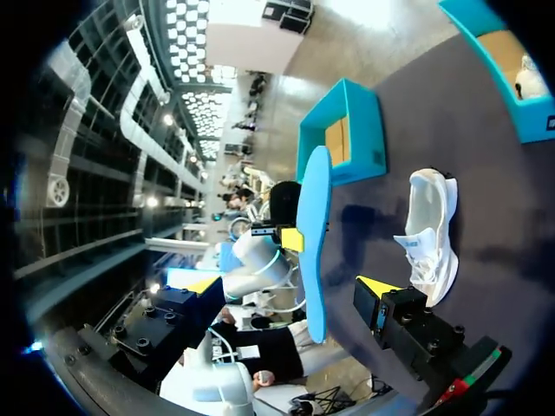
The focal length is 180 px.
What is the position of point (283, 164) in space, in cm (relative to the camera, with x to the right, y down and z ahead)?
(-15.4, -113.5, 413.8)

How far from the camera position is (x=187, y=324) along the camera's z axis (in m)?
0.06

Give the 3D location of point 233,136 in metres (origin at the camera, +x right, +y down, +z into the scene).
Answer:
(-2.417, -3.308, 7.138)

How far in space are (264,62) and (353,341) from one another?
653.5 cm

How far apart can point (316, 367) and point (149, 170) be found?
7583 mm

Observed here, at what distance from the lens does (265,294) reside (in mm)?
3936

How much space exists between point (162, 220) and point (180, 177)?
6.791 ft

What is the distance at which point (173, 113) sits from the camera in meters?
5.76

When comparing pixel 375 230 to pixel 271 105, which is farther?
pixel 271 105

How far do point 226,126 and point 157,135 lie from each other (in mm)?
3036

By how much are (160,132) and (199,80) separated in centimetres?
263.1

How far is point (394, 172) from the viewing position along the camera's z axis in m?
0.45

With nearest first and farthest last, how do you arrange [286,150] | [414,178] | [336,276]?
1. [414,178]
2. [336,276]
3. [286,150]

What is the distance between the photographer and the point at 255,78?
19.656ft

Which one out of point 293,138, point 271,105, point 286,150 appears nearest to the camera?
point 293,138

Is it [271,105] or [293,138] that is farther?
[271,105]

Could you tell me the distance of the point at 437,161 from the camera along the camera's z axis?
0.31m

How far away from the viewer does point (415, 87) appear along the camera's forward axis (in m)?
0.33

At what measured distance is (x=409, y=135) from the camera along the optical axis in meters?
0.38

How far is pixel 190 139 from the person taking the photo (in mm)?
6985

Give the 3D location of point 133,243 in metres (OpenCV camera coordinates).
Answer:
(-5.583, 1.106, 4.708)

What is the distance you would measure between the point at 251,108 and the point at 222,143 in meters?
1.97

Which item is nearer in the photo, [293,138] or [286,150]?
[293,138]
